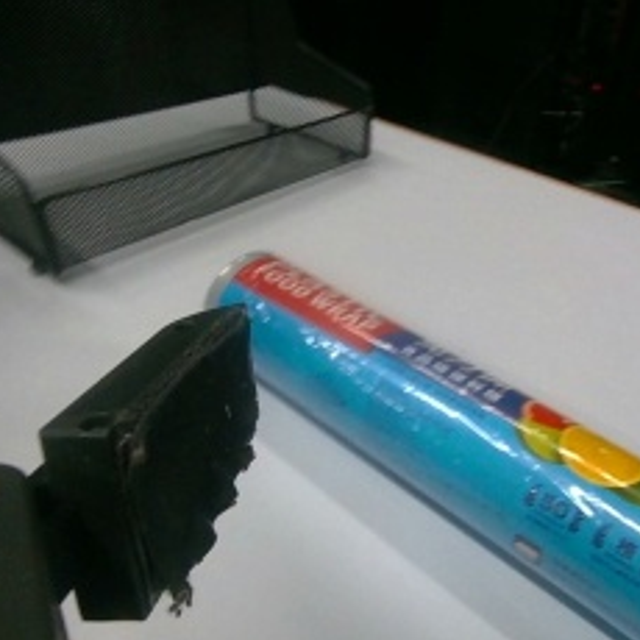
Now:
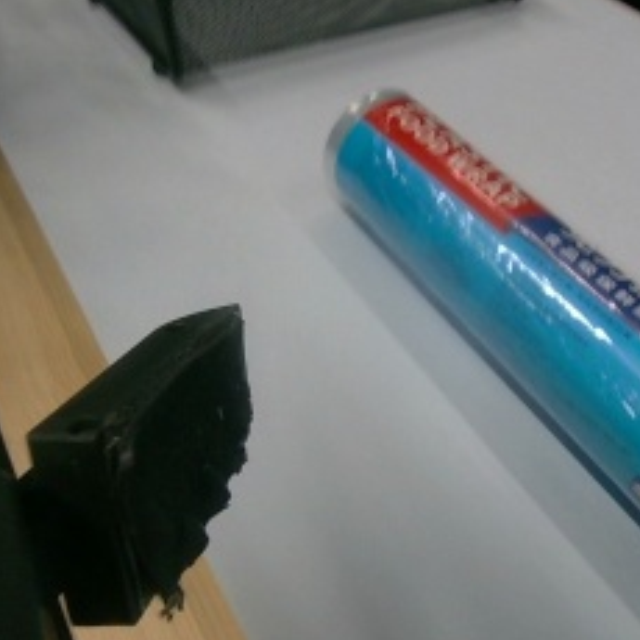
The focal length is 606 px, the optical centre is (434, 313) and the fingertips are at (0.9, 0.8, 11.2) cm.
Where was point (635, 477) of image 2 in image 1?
[514, 536]
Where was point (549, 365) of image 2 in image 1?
[425, 457]
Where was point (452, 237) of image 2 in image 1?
[324, 366]
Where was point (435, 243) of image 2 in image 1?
[311, 374]
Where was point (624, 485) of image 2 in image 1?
[508, 547]
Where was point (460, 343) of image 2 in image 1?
[353, 459]
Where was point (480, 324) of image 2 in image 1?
[363, 436]
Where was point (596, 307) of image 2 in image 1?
[452, 397]
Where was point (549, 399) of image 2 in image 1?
[433, 488]
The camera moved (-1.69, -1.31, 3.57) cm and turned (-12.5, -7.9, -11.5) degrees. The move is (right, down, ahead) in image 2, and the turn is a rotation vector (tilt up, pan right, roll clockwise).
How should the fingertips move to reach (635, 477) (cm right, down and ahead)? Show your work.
In image 1: (514, 536)
Lens distortion: small
Corrected for the turn = (514, 536) rotated by (12.5, 7.9, 11.5) degrees = (562, 418)
Shift in x = 562 - 635 = -73 px
Pixels from centre = 562 - 434 = 128 px
Depth = (focal length * move right - pixels from centre * move ahead) / shift = (606 * (-1.69) - 128 * 3.57) / (-73) = (-1024.14 - 456.96) / (-73) = -1481.1 / (-73) = 20.3 cm
Right of the camera = (x - centre x) * depth / focal length = (635 - 434) * 20.3 / 606 = 6.7 cm
Down from the camera = (y - centre y) * depth / focal length = (477 - 313) * 20.3 / 606 = 5.5 cm
From the fingertips = (right, down, depth) - fingertips = (6.7, 5.5, 20.3) - (0.9, 0.8, 11.2) = (5.8, 4.7, 9.1) cm
Would closing now pinch that exact spot? no
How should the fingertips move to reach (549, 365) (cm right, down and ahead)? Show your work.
In image 1: (425, 457)
Lens distortion: small
Corrected for the turn = (425, 457) rotated by (12.5, 7.9, 11.5) degrees = (493, 327)
Shift in x = 493 - 549 = -56 px
Pixels from centre = 493 - 434 = 59 px
Depth = (focal length * move right - pixels from centre * move ahead) / shift = (606 * (-1.69) - 59 * 3.57) / (-56) = (-1024.14 - 210.63) / (-56) = -1234.77 / (-56) = 22.0 cm
Right of the camera = (x - centre x) * depth / focal length = (549 - 434) * 22.0 / 606 = 4.2 cm
Down from the camera = (y - centre y) * depth / focal length = (365 - 313) * 22.0 / 606 = 1.9 cm
From the fingertips = (right, down, depth) - fingertips = (4.2, 1.9, 22.0) - (0.9, 0.8, 11.2) = (3.3, 1.1, 10.8) cm
Would closing now pinch that exact spot? no
